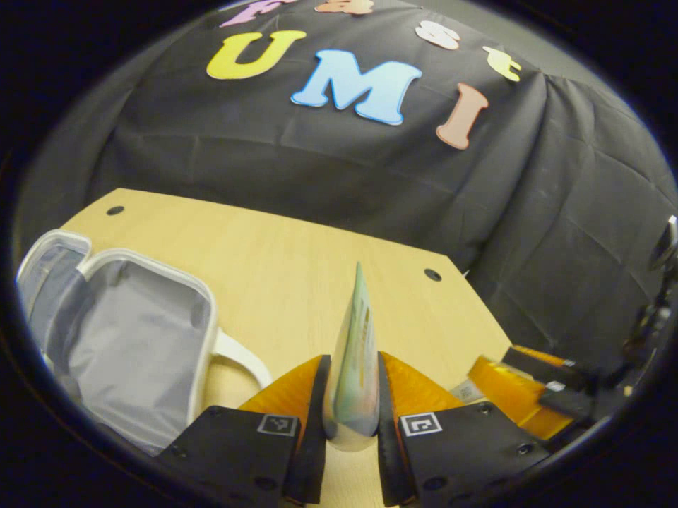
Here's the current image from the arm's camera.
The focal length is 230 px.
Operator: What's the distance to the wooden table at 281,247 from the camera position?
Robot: 20 inches from the camera.
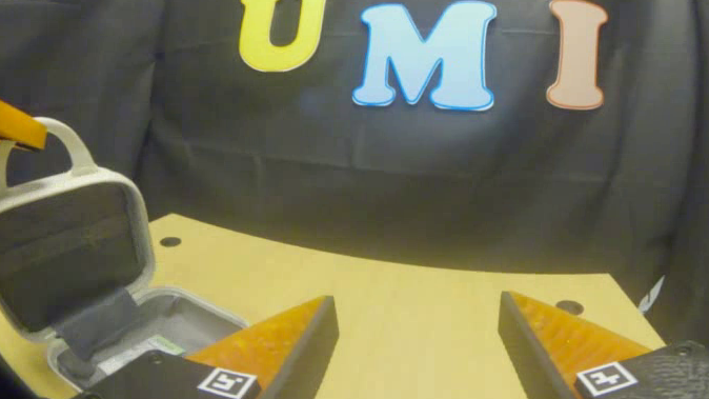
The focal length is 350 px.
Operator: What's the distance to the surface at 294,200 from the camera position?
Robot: 34 inches from the camera.
